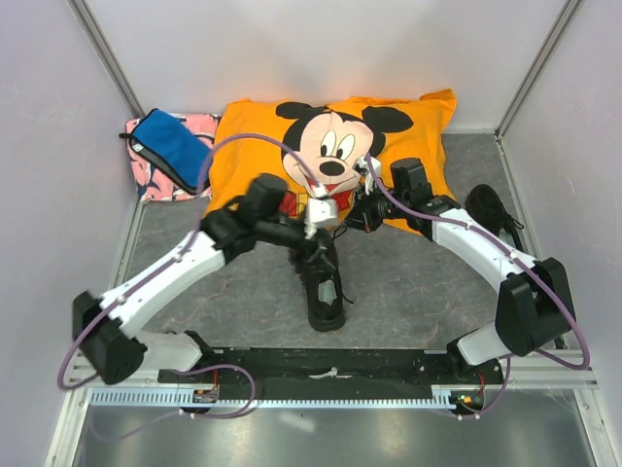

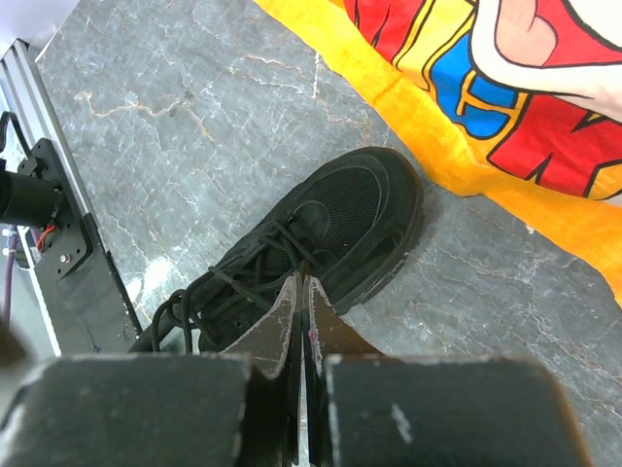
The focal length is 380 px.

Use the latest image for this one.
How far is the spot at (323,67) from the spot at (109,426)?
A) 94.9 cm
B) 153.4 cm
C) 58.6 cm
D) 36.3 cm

D

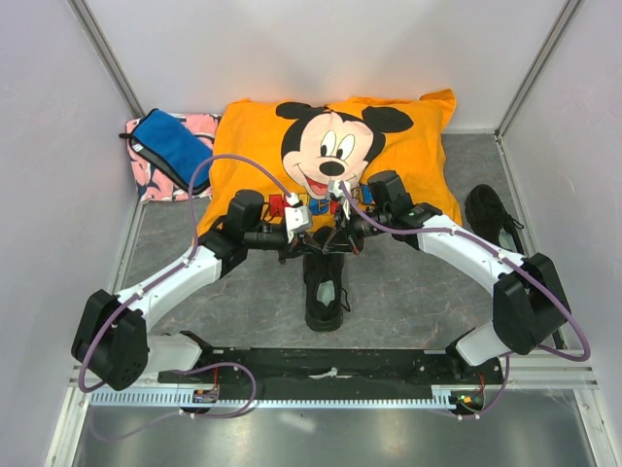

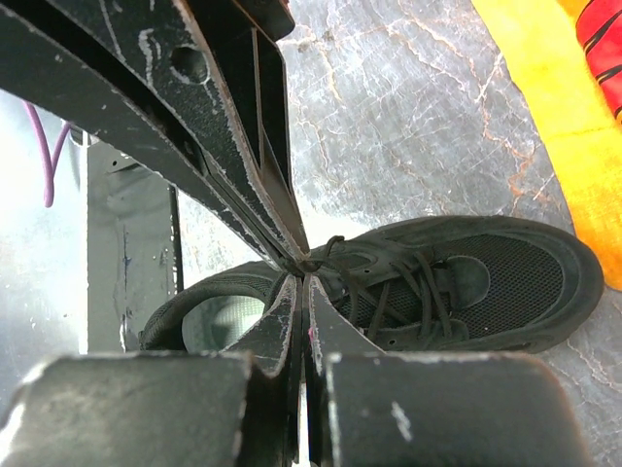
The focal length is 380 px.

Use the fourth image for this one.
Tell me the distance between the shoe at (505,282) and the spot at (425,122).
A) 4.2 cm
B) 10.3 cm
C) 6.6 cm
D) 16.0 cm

D

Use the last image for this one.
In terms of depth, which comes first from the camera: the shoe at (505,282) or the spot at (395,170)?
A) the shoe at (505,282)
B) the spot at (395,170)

A

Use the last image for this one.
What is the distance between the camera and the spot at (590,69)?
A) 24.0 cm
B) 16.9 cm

A

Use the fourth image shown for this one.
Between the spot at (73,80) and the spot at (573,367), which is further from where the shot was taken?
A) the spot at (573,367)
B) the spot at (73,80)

A

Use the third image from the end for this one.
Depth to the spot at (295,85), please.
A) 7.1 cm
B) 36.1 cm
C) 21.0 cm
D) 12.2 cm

B

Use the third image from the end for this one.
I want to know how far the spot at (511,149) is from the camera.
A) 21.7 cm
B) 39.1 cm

A

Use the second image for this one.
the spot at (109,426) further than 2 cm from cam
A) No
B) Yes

B

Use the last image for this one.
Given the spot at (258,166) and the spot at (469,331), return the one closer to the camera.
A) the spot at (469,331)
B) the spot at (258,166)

B

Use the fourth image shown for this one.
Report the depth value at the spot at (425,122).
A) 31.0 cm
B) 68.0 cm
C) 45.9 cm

A

